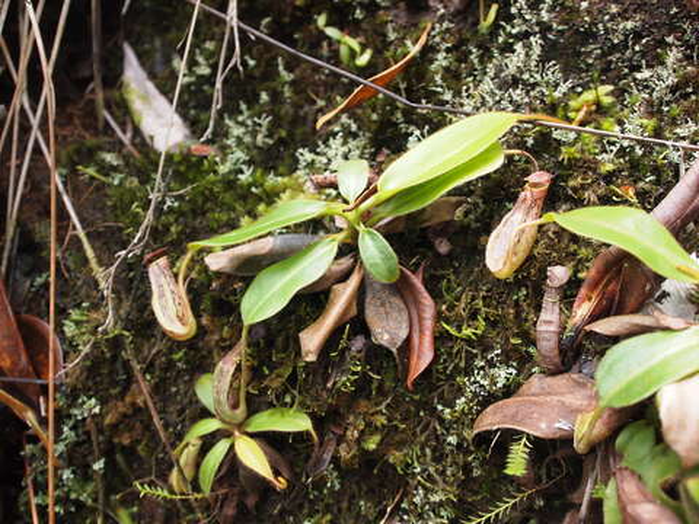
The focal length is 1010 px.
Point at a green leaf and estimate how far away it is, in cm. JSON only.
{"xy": [268, 223], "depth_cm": 39.5}
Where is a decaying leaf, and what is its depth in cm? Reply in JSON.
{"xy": [542, 406], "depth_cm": 36.4}
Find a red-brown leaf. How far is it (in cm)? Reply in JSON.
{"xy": [418, 323], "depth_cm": 39.6}
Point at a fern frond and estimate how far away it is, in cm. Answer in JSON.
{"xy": [163, 492], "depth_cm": 41.5}
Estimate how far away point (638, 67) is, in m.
0.42
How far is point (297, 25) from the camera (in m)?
0.48
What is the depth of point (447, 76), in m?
0.44
